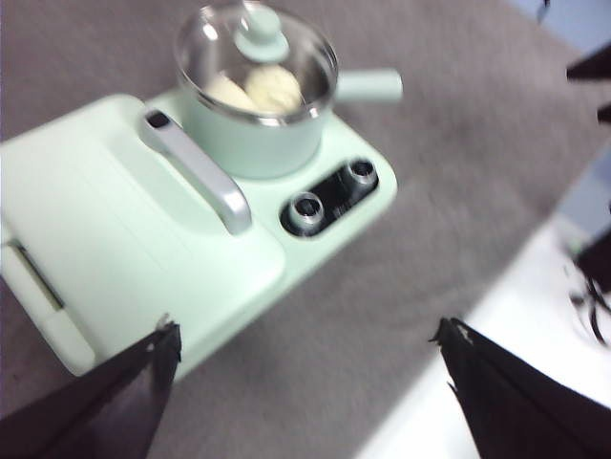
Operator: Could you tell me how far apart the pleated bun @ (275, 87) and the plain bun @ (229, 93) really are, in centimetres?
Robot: 4.7 centimetres
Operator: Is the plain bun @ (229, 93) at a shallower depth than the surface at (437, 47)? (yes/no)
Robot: yes
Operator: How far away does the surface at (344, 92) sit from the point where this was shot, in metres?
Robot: 0.470 metres
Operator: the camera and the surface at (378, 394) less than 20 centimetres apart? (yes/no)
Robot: no
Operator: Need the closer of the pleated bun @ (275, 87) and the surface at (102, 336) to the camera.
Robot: the surface at (102, 336)
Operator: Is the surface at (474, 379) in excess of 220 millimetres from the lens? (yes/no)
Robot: no
